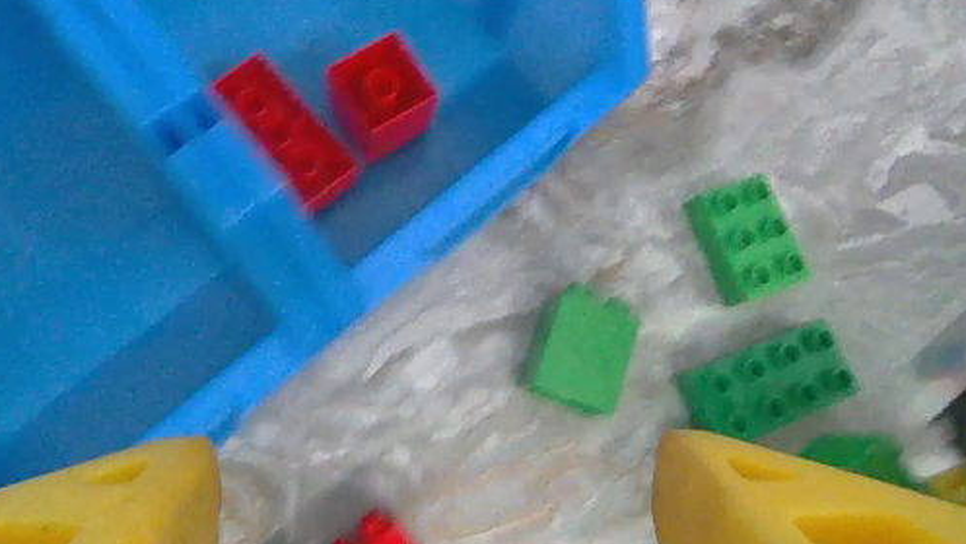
<question>Pushing the green brick at [743, 228] over toward the red lego at [383, 96]: right or left, camera view?</question>
<answer>left</answer>
<question>From which side of the photo should a sideways-moving cover start so that the green brick at [743, 228] stays visible longer than the red lego at [383, 96], left or right?</question>
<answer>left</answer>
<question>In a NumPy image array indexed as img[row, col] with row 0 at the top, is the row index of the green brick at [743, 228] smaller than that of the red lego at [383, 96]?</question>
<answer>no</answer>
